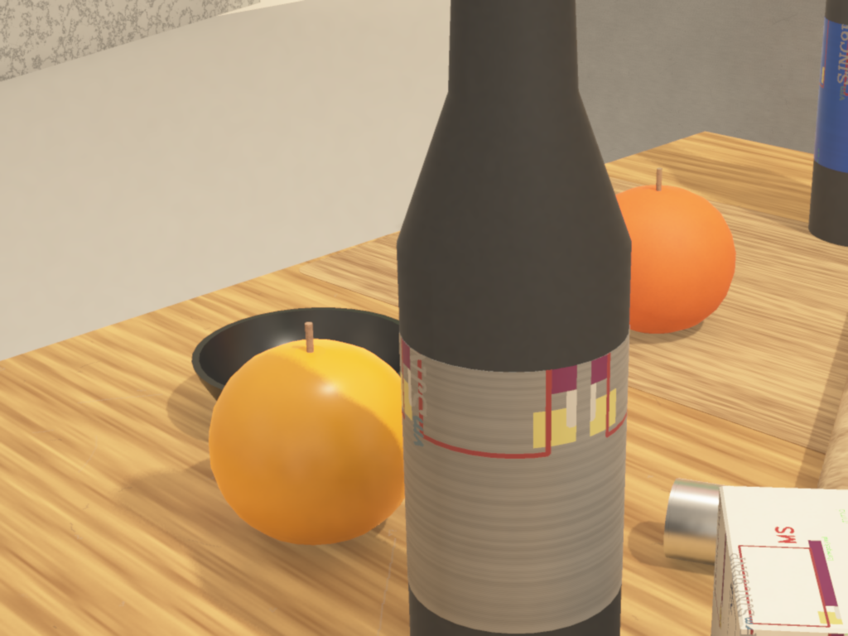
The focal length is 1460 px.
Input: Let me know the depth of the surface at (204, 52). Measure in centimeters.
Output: 513.0 centimetres
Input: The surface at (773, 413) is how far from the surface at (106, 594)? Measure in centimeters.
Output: 27.3 centimetres
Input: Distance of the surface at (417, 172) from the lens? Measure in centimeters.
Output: 369.7 centimetres
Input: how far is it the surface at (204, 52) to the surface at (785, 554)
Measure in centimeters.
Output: 495.2 centimetres
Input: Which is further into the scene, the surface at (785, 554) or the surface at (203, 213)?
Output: the surface at (203, 213)
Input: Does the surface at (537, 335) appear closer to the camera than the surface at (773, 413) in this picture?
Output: yes
